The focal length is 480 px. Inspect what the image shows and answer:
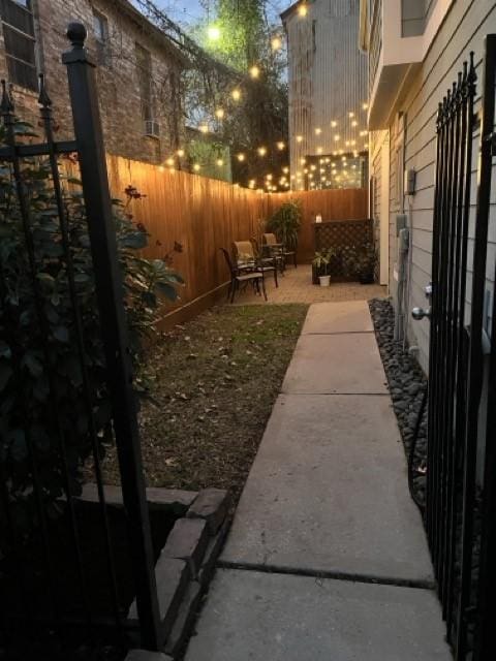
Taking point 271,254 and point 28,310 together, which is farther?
point 271,254

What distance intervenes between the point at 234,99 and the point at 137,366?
9.14m

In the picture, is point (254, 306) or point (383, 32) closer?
point (383, 32)

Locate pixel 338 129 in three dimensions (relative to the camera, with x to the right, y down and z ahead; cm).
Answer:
(258, -574, 1359)

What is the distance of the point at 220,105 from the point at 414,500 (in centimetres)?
681

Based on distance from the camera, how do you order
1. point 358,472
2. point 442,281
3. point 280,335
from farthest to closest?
1. point 280,335
2. point 358,472
3. point 442,281

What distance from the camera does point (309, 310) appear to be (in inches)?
279

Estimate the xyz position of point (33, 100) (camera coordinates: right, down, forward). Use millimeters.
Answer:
(-3499, -3752, 7766)

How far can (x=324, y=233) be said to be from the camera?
9.85m

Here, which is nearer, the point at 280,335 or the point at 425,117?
the point at 425,117

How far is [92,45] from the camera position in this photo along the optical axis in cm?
889

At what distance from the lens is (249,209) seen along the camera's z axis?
1098cm

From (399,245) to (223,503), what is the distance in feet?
11.9

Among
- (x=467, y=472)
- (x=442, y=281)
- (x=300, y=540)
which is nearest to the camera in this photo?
(x=467, y=472)

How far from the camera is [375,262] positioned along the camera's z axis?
9.52 meters

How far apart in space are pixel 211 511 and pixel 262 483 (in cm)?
56

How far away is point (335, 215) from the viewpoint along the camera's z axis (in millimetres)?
13688

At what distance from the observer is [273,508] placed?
233 centimetres

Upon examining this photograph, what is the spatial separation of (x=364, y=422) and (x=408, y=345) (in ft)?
5.66

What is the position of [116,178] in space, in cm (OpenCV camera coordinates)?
(-127, -146, 457)

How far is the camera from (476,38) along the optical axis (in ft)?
7.50

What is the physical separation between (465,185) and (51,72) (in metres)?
8.85

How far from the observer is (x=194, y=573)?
1.81m
